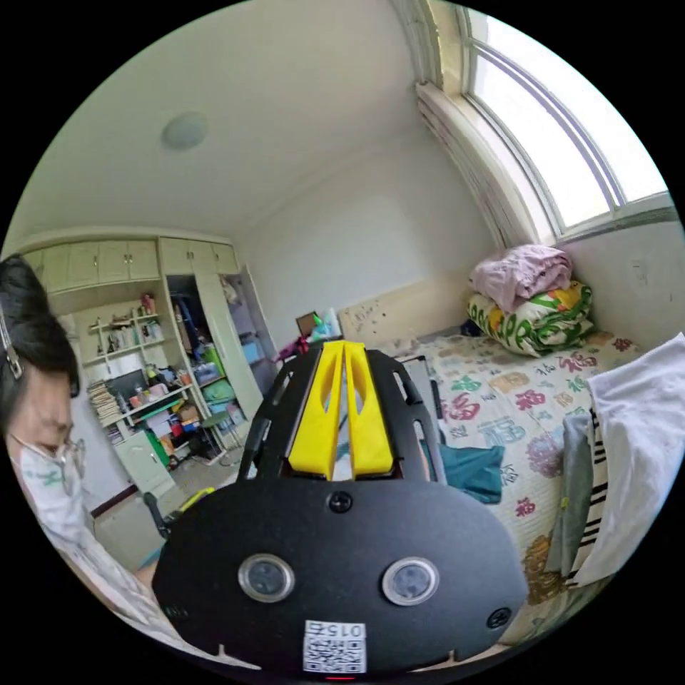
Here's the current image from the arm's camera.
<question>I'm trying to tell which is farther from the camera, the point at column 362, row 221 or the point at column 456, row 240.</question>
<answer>the point at column 362, row 221</answer>
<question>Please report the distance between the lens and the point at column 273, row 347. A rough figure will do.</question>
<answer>4.7 meters</answer>
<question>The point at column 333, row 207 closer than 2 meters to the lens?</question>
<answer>no</answer>
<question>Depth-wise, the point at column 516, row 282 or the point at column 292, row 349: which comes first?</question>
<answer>the point at column 516, row 282</answer>
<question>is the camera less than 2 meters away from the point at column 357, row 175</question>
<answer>no</answer>
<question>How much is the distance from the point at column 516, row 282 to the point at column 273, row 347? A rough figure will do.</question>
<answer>4.6 meters</answer>
